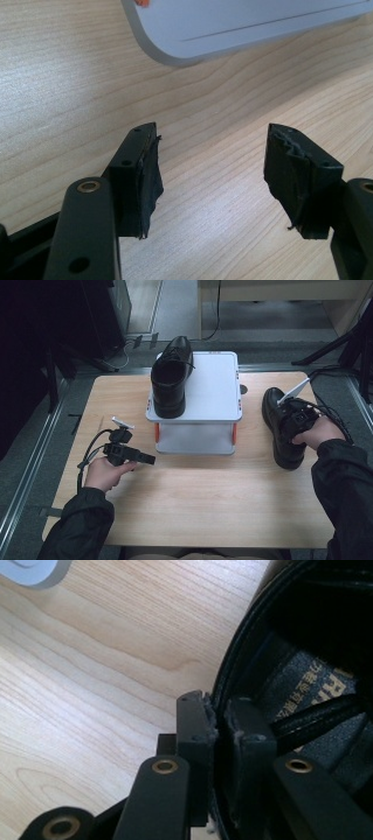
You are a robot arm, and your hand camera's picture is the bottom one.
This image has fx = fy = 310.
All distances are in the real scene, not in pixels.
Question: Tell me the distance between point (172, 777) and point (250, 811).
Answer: I'd say 27 millimetres.

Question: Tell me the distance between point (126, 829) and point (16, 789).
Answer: I'd say 205 millimetres.

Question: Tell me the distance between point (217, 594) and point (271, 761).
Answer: I'd say 118 millimetres.

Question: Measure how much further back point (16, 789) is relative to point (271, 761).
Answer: The gap is 147 millimetres.

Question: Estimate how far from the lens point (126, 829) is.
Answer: Maybe 54 millimetres.

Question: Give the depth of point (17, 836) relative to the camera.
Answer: That's 230 millimetres.

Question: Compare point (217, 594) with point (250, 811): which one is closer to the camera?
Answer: That would be point (250, 811).

